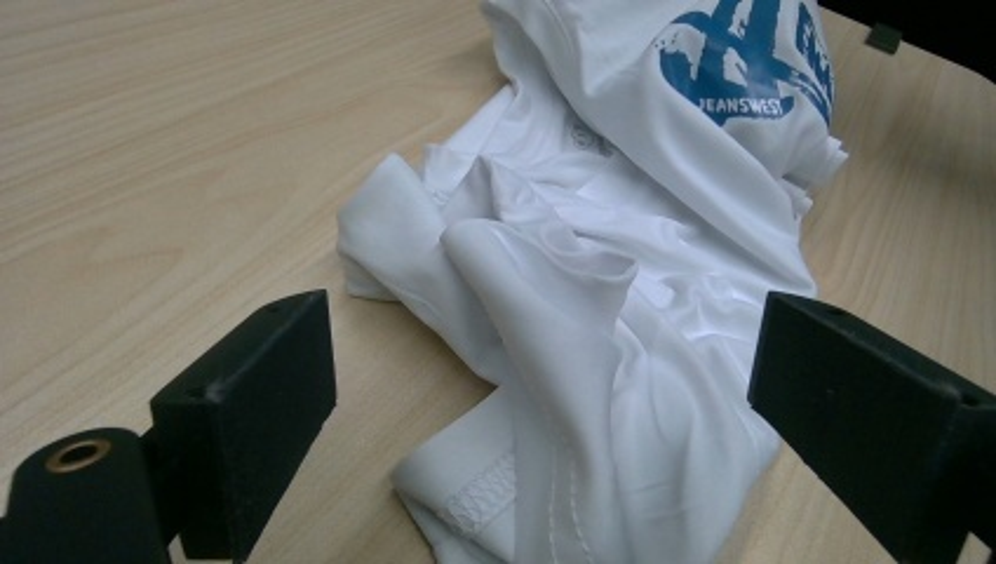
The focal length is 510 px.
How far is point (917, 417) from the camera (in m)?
0.061
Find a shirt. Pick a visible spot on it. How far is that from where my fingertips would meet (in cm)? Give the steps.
Where the fingertips would meet: pixel (544, 311), depth: about 11.2 cm
Shirt: pixel (611, 271), depth: about 10.8 cm
Ahead = object depth - fingertip depth = 10.8 - 11.2 = -0.4 cm
Right of the fingertips: about 1.4 cm
Down from the fingertips: about -0.9 cm
Distance = sqrt(ahead^2 + right^2 + down^2) = sqrt((-0.4)^2 + 1.4^2 + (-0.9)^2) = 1.7 cm
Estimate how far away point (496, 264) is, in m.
0.103
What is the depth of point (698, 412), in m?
0.106
